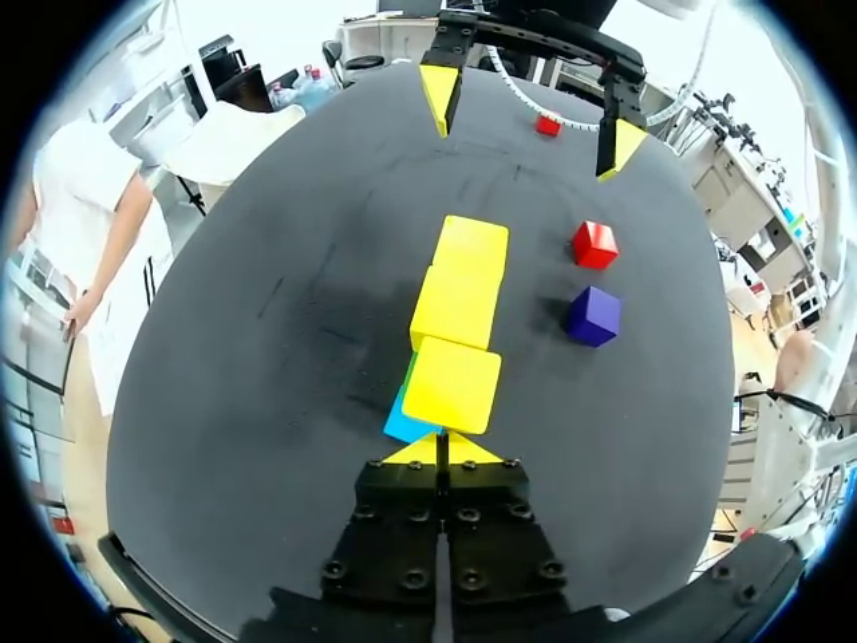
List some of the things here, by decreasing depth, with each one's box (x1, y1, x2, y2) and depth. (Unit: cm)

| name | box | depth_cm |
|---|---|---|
| red cube | [536, 115, 562, 137] | 30.8 |
| red cube | [572, 221, 620, 271] | 20.7 |
| purple cube | [565, 287, 621, 347] | 18.1 |
| blue cube | [383, 386, 441, 443] | 15.1 |
| yellow cube | [433, 216, 509, 281] | 12.5 |
| yellow cube | [410, 265, 499, 352] | 11.3 |
| yellow cube | [402, 338, 501, 434] | 10.0 |

